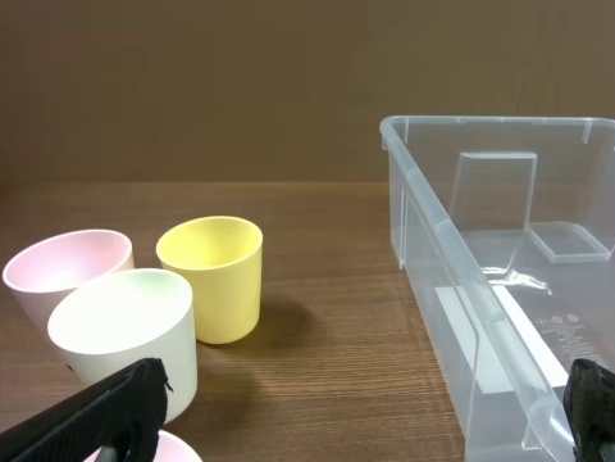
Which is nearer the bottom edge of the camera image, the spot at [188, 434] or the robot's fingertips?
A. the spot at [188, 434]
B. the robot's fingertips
A. the spot at [188, 434]
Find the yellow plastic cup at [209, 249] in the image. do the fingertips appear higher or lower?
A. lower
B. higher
A. lower
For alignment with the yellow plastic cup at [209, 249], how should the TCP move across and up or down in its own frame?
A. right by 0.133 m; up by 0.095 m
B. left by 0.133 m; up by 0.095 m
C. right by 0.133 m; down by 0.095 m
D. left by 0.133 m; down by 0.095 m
D. left by 0.133 m; down by 0.095 m
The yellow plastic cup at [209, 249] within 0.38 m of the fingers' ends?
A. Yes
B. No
A. Yes
